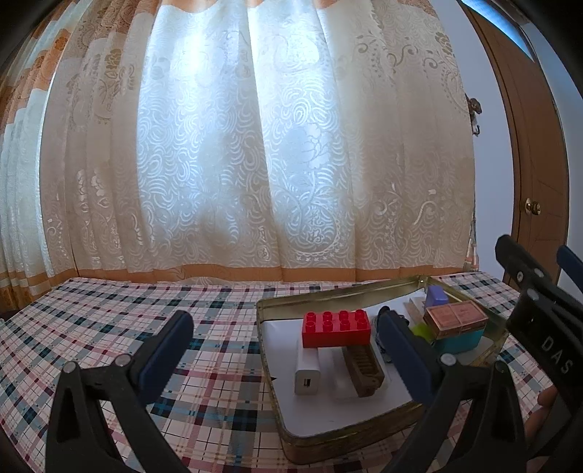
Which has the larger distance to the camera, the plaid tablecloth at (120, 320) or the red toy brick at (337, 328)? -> the plaid tablecloth
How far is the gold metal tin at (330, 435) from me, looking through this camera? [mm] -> around 98 millimeters
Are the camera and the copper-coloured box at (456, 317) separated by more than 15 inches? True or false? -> false
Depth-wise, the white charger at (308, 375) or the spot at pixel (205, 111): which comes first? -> the white charger at (308, 375)
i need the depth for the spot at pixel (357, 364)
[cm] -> around 17 centimeters
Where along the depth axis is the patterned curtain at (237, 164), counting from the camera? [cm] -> around 36 centimeters
